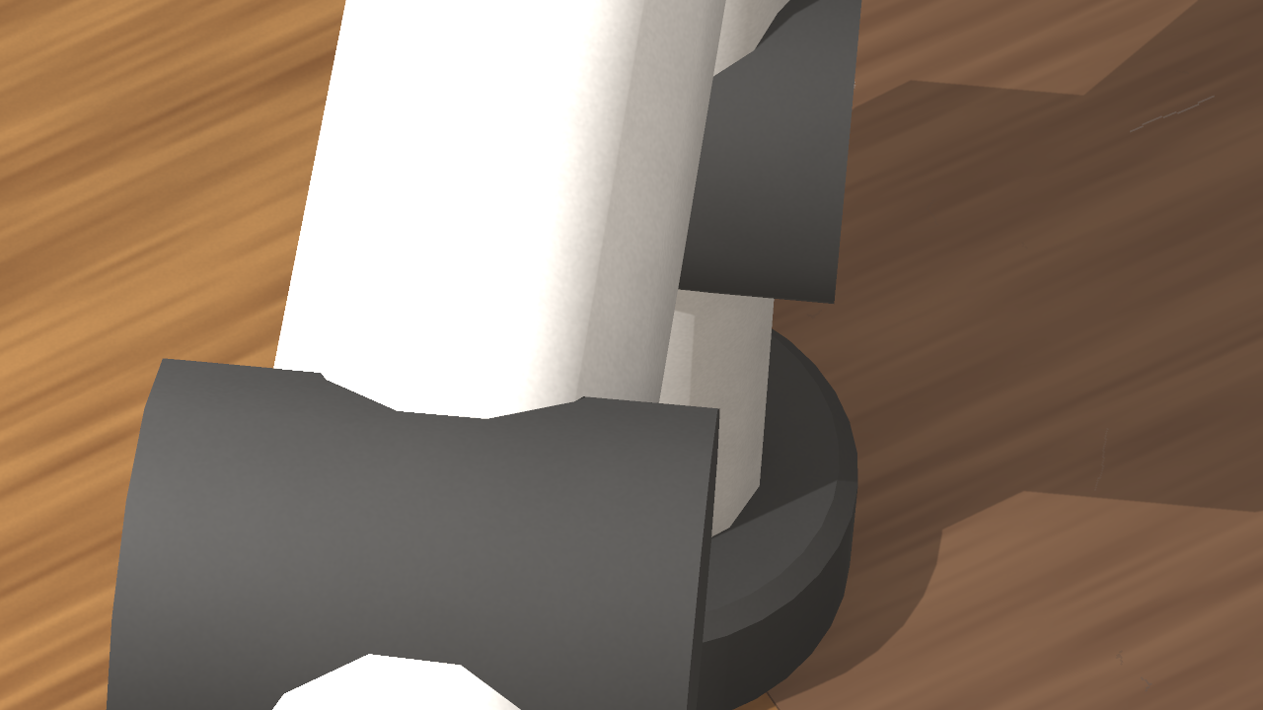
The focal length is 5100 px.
The surface at [107, 132] is further than the surface at [793, 259] by how much? In centimeters, please. No need to be exact. Reply in plain English. The extra depth of the surface at [107, 132] over the surface at [793, 259] is 20 centimetres.
Check whether the distance from the camera to the surface at [210, 84] exceeds 300 centimetres. (Y/N) N
Does the surface at [357, 464] or the surface at [736, 226] sit farther from the camera? Reply in plain English. Between the surface at [357, 464] and the surface at [736, 226], the one lying at greater depth is the surface at [736, 226].
camera to the surface at [1117, 94] distance pls
In centimeters, please. No need to be exact. Reply in plain English. From where the picture was taken, the surface at [1117, 94] is about 112 centimetres away.
Tell me the distance between the surface at [793, 259] and the surface at [357, 464]. In centimeters, please. No need to be exact. Reply in plain English. The distance of the surface at [793, 259] from the surface at [357, 464] is about 25 centimetres.
i need the depth for the surface at [761, 440]
In centimeters, please. No need to be exact. Reply in plain English. Looking through the camera, the surface at [761, 440] is about 99 centimetres away.
What's the spatial distance between the surface at [736, 226] and the surface at [210, 84]? In centimeters, please. No need to be exact. Reply in plain English. distance from the surface at [736, 226] to the surface at [210, 84] is roughly 24 centimetres
distance the surface at [761, 440] and the surface at [1117, 94]
In centimeters, please. No need to be exact. Reply in plain English. distance from the surface at [761, 440] to the surface at [1117, 94] is roughly 17 centimetres
